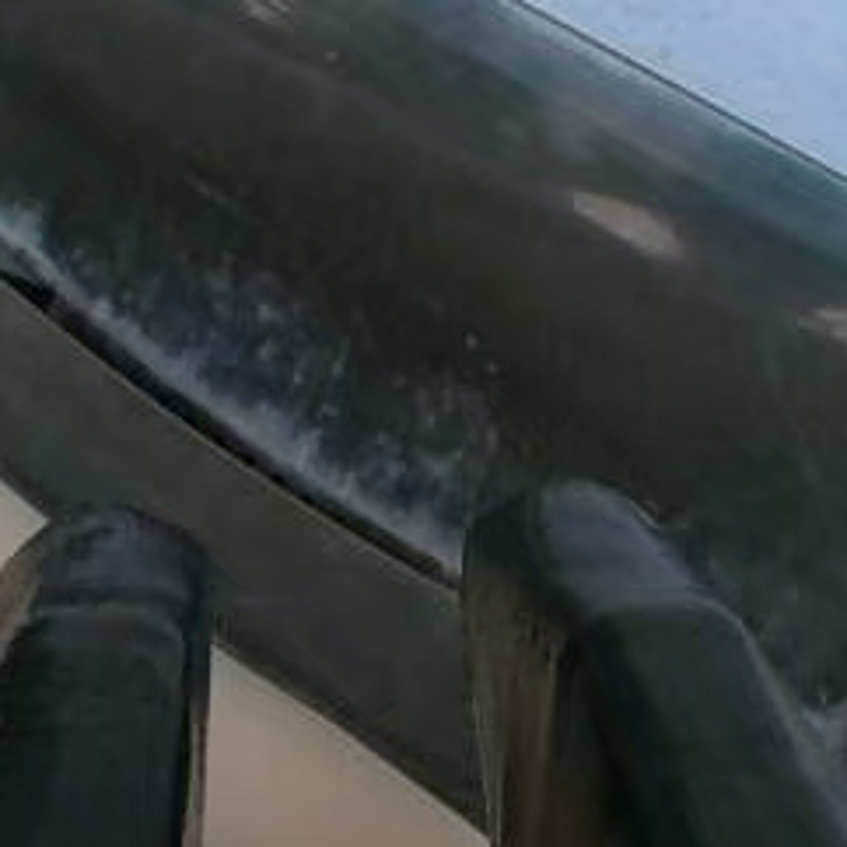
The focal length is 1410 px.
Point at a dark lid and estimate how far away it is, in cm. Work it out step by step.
Pixel: (257, 229)
Edge pixels: (287, 682), (625, 64)
Apparent size = √((625 - 287)² + (682 - 64)²) = 704 px
Real size ≈ 16.4 cm
Distance = focal length · real size / apparent size = 1410 · 16.4 / 704 = 32.8 cm
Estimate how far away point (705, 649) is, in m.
0.071
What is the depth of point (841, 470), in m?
0.298
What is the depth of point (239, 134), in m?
0.352
